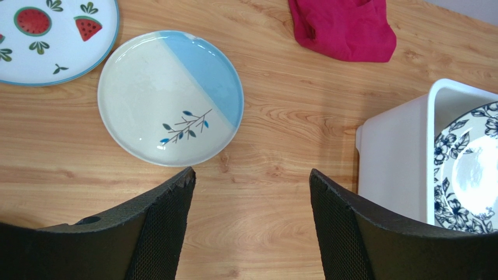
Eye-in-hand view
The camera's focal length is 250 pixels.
how much do we shift the wrist sideways to center the fingers on the leaf-sprig plate @ column 169, row 96 12.6 centimetres left
How much approach distance remains between the fingertips and the leaf-sprig plate @ column 169, row 96? About 21.5 centimetres
